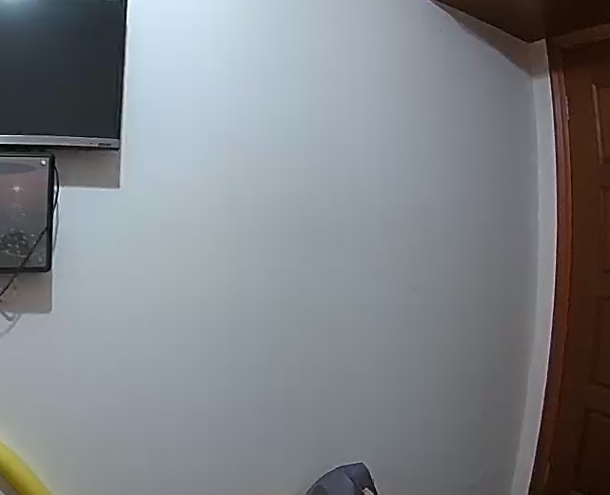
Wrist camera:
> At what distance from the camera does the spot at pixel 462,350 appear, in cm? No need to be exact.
roughly 210 cm
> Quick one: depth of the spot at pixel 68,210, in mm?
roughly 1399 mm
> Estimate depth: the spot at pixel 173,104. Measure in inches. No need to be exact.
roughly 61 in
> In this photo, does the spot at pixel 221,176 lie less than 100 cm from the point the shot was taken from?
no
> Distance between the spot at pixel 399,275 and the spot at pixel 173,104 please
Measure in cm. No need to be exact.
roughly 90 cm
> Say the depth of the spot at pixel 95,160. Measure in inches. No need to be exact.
roughly 57 in
